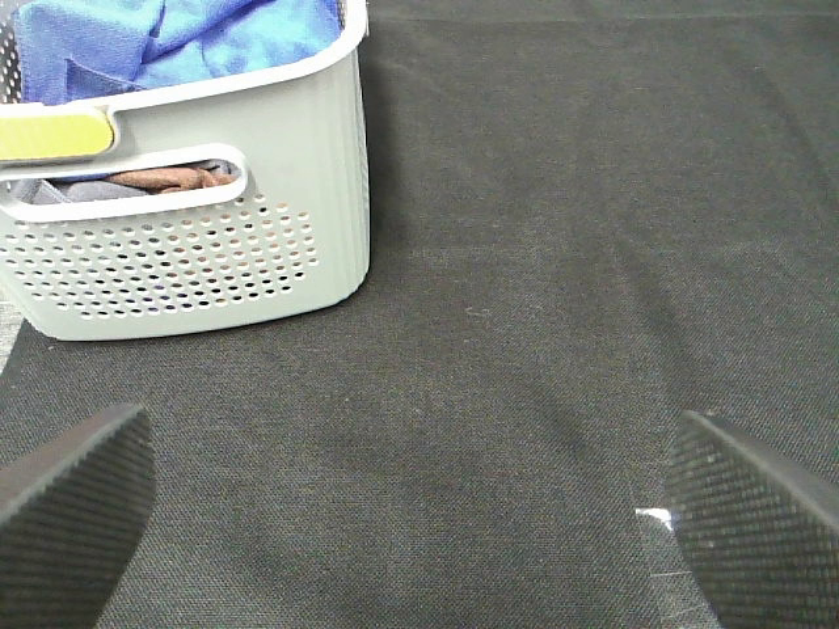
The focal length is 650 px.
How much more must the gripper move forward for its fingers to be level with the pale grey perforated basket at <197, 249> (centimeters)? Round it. 26 centimeters.
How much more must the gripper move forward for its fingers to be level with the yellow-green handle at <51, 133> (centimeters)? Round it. 19 centimeters.
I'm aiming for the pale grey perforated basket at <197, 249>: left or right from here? Left.
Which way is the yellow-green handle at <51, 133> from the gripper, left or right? Left.
